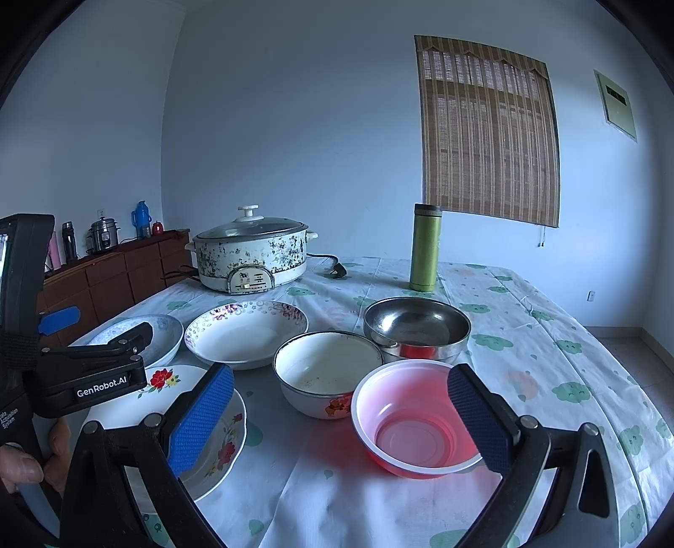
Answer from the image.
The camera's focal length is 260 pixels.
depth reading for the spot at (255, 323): 398 mm
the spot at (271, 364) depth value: 302 mm
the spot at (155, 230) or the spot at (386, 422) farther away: the spot at (155, 230)
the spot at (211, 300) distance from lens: 491 mm
